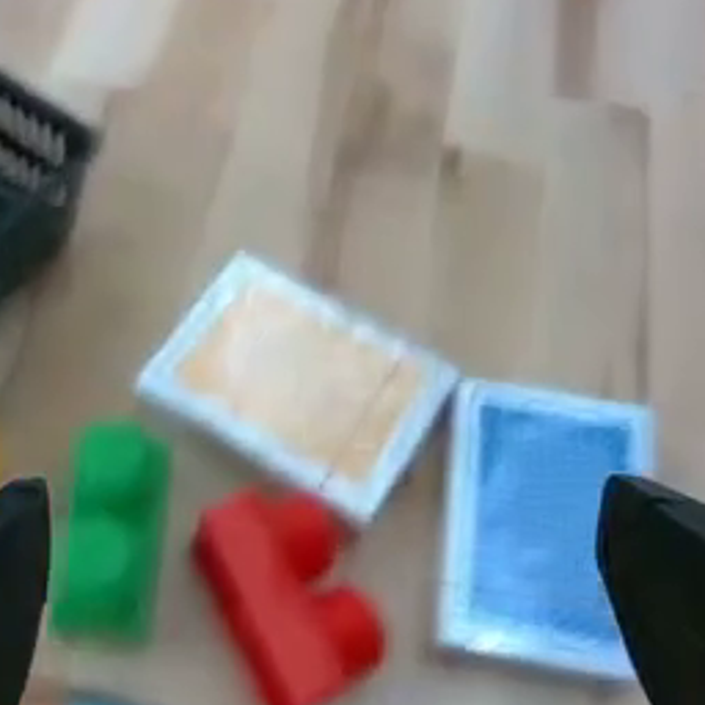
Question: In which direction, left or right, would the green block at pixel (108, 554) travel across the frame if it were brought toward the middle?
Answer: right

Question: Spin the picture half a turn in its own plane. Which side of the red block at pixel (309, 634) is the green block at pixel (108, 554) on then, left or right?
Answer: right

